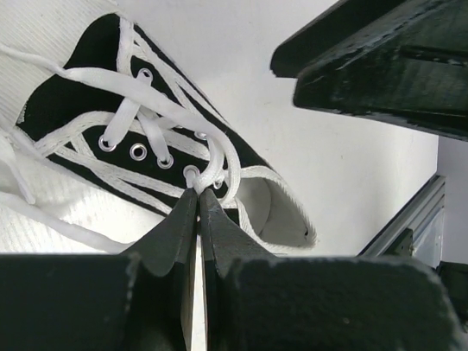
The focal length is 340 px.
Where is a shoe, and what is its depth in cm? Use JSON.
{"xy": [28, 46], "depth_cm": 14.5}
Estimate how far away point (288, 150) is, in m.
0.35
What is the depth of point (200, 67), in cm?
25.8
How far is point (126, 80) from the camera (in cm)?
16.5
